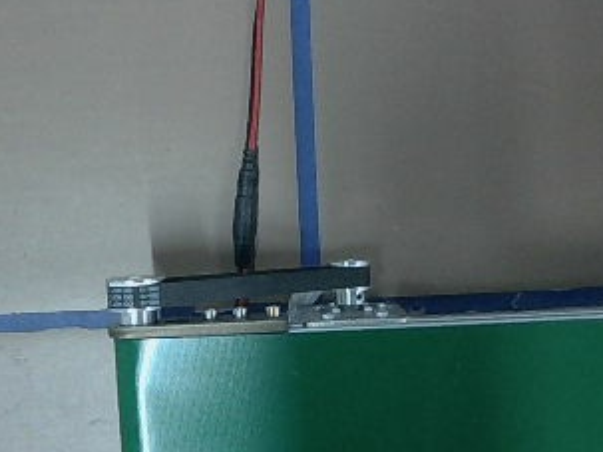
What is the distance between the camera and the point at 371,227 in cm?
48.3

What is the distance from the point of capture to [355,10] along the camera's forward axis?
47.8 cm

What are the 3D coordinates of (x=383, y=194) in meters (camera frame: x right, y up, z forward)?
(0.042, 0.016, 0.482)

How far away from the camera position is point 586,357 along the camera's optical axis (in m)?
0.415

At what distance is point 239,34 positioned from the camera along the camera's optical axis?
0.477m

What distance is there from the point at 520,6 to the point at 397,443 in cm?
22.9

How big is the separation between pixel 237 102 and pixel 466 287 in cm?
15.3

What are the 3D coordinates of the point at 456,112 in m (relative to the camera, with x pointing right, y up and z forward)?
(0.079, 0.058, 0.482)

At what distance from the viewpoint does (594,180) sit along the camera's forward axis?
0.485m

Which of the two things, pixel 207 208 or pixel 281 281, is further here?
pixel 207 208

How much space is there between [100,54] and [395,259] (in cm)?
18.6

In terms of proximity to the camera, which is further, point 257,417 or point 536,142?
point 536,142

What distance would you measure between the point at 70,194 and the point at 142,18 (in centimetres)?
9.8

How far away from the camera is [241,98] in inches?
18.82

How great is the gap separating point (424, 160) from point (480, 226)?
4.5cm

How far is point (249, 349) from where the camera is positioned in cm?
41.1

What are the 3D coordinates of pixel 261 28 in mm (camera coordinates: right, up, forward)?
(-21, 101, 476)

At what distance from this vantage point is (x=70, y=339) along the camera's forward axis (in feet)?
1.578

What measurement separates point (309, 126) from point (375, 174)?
0.042 m

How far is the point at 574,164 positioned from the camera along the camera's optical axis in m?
0.484
